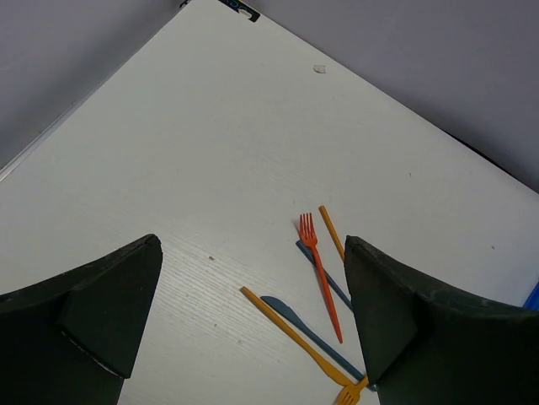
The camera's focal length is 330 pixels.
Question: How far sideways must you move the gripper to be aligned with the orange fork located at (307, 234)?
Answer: Something like 7 cm right.

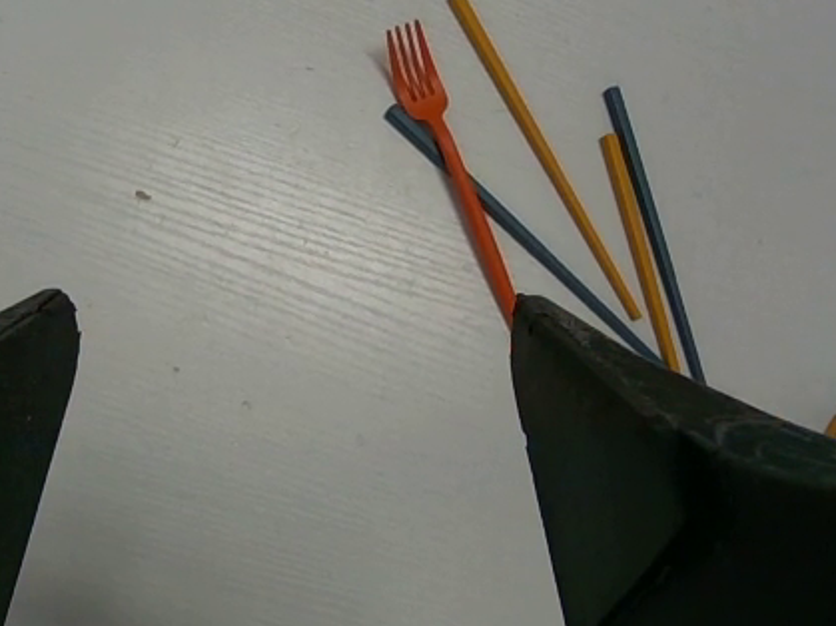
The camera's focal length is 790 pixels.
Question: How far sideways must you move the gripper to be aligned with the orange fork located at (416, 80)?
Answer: Something like 5 cm right.

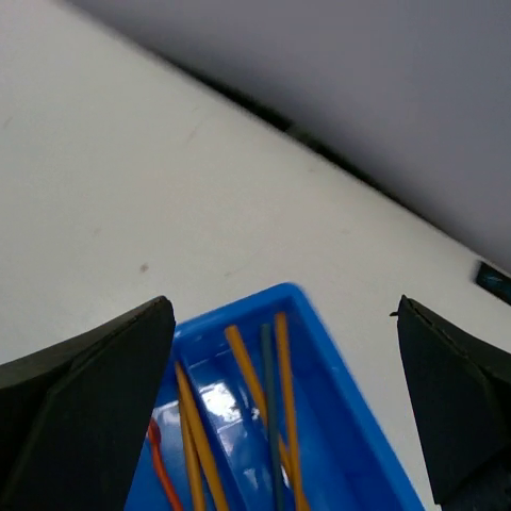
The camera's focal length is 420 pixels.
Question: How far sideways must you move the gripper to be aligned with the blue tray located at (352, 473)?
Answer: Something like 4 cm right.

